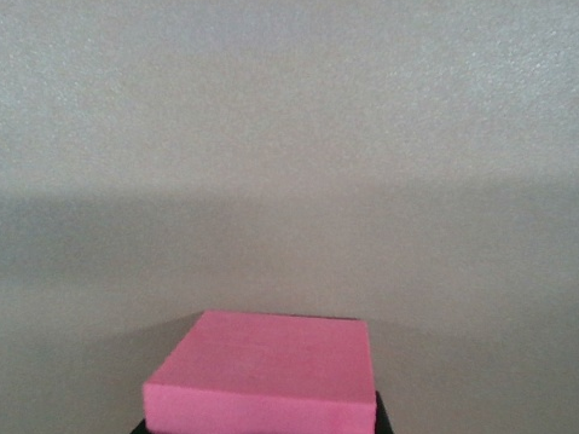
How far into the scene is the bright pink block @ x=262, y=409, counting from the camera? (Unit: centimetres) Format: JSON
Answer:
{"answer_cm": 11}
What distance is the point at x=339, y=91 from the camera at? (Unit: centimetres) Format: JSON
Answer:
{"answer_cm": 16}
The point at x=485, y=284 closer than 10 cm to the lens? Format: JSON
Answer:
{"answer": false}
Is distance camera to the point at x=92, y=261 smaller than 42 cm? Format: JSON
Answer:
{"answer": true}
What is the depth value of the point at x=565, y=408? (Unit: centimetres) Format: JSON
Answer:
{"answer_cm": 17}
